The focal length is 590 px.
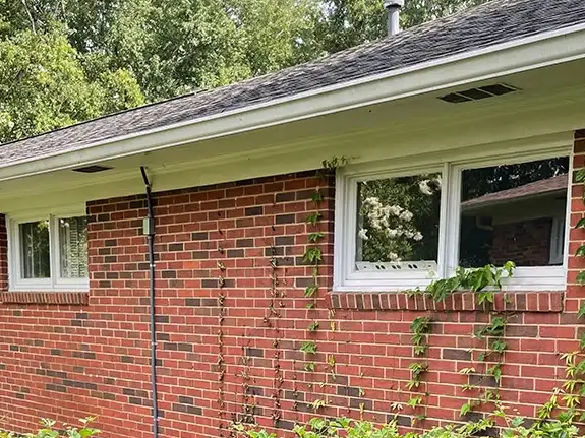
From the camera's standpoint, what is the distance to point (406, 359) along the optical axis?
3228 millimetres

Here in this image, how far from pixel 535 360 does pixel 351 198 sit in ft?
4.48

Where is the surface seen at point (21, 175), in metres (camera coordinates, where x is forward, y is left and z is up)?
(4.22, 1.93, 0.31)

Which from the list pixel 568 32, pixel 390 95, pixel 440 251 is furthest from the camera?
pixel 440 251

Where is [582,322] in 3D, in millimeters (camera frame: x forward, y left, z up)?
(2671, -1332, -477)

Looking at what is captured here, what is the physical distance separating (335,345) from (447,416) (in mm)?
759

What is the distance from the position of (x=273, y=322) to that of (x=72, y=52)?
13407 mm

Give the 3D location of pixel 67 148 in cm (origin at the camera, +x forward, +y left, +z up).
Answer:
(396, 150, 47)

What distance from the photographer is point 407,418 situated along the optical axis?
3.24 meters

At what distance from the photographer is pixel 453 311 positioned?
3050 millimetres

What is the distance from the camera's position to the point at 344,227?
11.7 feet

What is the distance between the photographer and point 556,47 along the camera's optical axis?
6.78 feet

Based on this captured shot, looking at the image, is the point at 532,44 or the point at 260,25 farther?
the point at 260,25

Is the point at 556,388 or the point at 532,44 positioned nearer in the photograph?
the point at 532,44

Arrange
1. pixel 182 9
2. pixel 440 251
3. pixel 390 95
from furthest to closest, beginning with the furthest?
pixel 182 9 → pixel 440 251 → pixel 390 95

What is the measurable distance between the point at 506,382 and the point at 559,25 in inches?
66.4

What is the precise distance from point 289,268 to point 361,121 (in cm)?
114

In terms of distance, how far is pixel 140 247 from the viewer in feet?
14.8

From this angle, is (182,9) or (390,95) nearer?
(390,95)

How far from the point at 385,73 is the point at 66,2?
18645 mm

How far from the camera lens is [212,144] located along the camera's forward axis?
11.5 feet

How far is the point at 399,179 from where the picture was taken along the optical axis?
339 cm

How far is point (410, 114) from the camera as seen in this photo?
9.34ft
